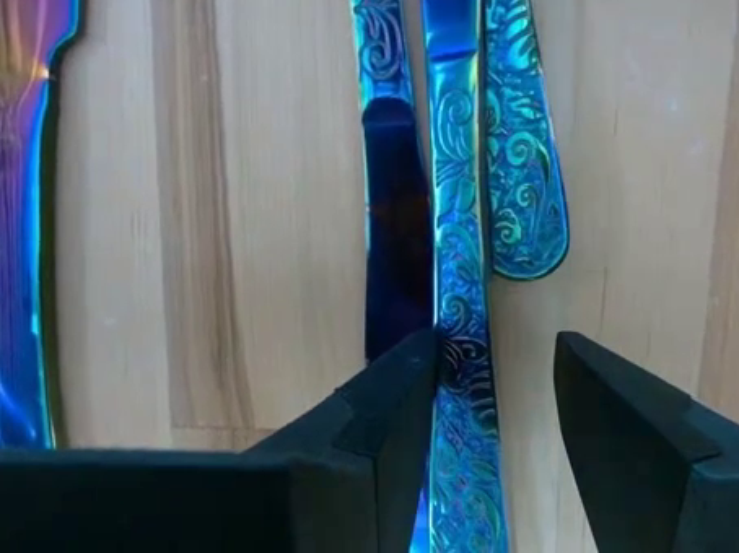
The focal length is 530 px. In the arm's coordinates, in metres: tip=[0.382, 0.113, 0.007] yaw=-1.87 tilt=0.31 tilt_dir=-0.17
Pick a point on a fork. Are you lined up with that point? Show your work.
Fork: at (21, 212)
Where the gripper would land: (496, 357)
Gap right in the image ≈ -0.097 m
Gap up in the image ≈ 0.031 m
Image right, in the arm's axes = (cos(yaw), sin(yaw)) = (cos(-1.87), sin(-1.87)) = (-0.295, -0.956)
Image up, in the arm's axes = (-sin(yaw), cos(yaw)) = (0.956, -0.295)
Move = gap right * image right + gap up * image up = -0.097 * (-0.295, -0.956) + 0.031 * (0.956, -0.295) = (0.058, 0.084) m
Goal = tip + move = (0.382, 0.113) + (0.058, 0.084) = (0.440, 0.197) m
Distance to move = sqrt(0.058^2 + 0.084^2) = 0.102 m
Lined up (within 0.02 m)? 0.102 >= 0.02, so no
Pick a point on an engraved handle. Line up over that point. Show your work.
Engraved handle: at (459, 261)
Where the gripper would land: (496, 357)
Gap right in the image ≈ -0.007 m
Gap up in the image ≈ 0.020 m
Image right, in the arm's axes = (cos(yaw), sin(yaw)) = (cos(-1.87), sin(-1.87)) = (-0.295, -0.956)
Image up, in the arm's axes = (-sin(yaw), cos(yaw)) = (0.956, -0.295)
Move = gap right * image right + gap up * image up = -0.007 * (-0.295, -0.956) + 0.020 * (0.956, -0.295) = (0.021, 0.001) m
Goal = tip + move = (0.382, 0.113) + (0.021, 0.001) = (0.403, 0.114) m
Distance to move = sqrt(0.021^2 + 0.001^2) = 0.021 m
Lined up already (within 0.02 m)? 0.021 >= 0.02, so no
